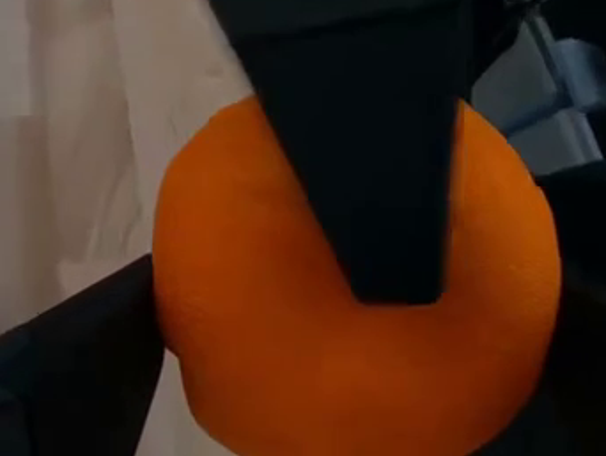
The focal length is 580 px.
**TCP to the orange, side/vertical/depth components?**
Left 0.003 m; down 0.002 m; back 0.028 m

